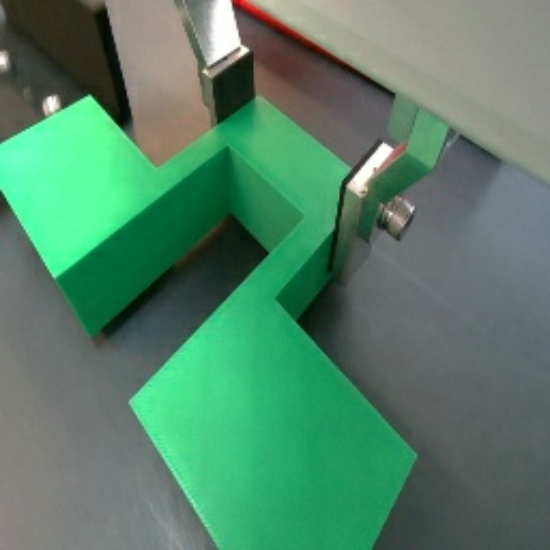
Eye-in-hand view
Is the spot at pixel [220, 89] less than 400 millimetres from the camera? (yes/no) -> yes
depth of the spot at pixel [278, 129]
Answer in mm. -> 158 millimetres
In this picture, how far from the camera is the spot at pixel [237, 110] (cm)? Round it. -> 16 centimetres
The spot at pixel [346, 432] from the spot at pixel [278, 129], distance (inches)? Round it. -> 4 inches
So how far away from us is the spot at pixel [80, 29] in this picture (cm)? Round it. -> 17 centimetres
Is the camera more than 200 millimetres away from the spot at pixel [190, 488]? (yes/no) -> no
